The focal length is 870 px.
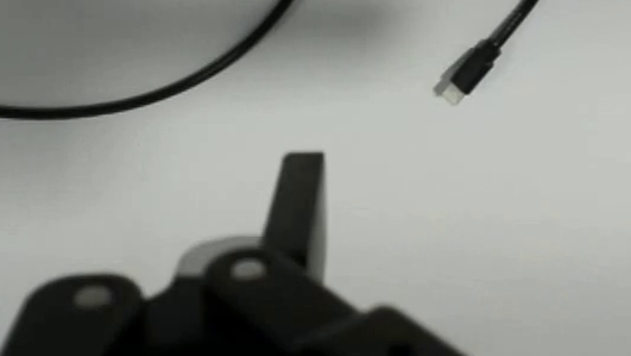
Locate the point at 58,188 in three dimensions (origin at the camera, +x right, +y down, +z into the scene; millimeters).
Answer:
(-98, 3, 353)

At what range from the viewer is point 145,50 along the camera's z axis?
1.000 ft

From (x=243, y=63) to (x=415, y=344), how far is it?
22.5 cm

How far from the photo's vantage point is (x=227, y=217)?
0.367 meters

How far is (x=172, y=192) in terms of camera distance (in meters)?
0.356

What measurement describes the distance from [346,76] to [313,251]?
0.185 metres

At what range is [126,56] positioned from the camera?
0.306 metres

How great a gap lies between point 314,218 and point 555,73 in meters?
0.202

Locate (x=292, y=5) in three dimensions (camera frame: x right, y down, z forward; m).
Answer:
(-0.007, -0.058, 0.290)

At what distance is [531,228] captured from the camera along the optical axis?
1.222ft

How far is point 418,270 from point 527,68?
0.394ft

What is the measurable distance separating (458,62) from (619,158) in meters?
0.088

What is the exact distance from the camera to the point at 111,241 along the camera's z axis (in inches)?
14.82

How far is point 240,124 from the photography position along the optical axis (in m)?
0.329

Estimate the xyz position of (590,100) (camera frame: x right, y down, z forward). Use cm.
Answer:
(10.4, -2.9, 32.0)

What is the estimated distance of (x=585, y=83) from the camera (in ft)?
1.030

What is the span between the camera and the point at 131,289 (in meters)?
0.116

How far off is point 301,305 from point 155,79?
216 millimetres
